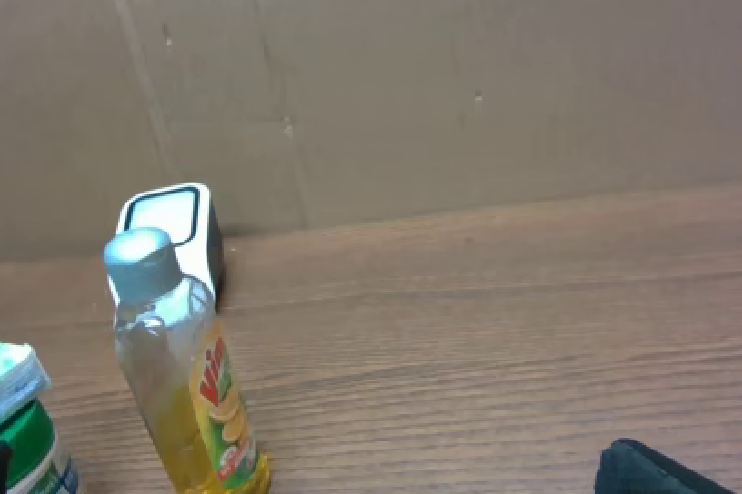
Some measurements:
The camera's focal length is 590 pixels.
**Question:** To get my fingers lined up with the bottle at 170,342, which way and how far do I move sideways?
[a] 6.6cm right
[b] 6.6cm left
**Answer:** [b]

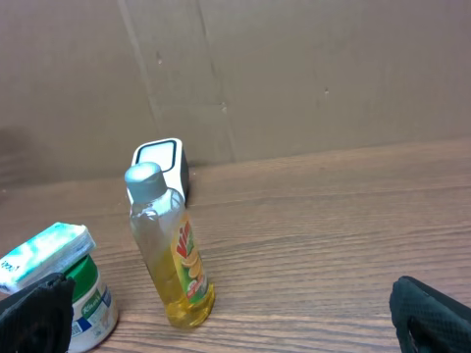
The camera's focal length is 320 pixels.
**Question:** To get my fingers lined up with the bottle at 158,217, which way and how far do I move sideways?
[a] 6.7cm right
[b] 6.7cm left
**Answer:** [b]

